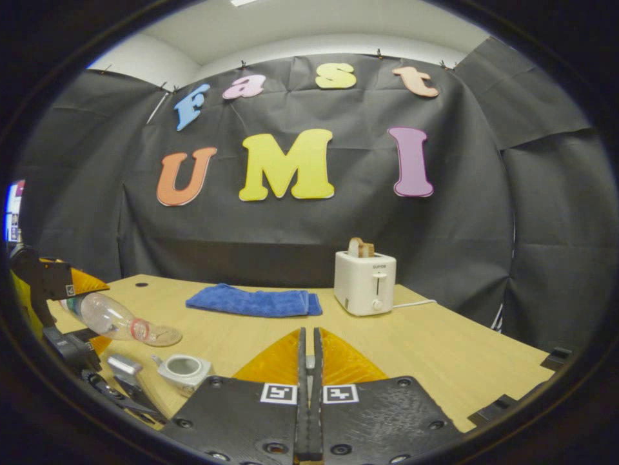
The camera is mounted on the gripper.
Estimate how far from the lens the point at (140, 225) is. I need it in millimeters. Answer: 800 mm
From the point at (242, 101), how far is the point at (368, 290), in millimeters? Answer: 1030 mm
In terms of depth, which comes first from the camera: the point at (264, 340) or the point at (453, 142)? Answer: The point at (264, 340)
200 mm: is the point at (368, 290) farther than that from the camera? True or false? Answer: True
how far away is the point at (242, 101) from the camera in this shot
I need it in millimeters. Answer: 800 mm
Give me the range from the camera to the point at (202, 234). I need it in millimeters. Answer: 774 mm
How far off is the point at (167, 249) from whoever took this picture, in millimeters? Answer: 787 mm
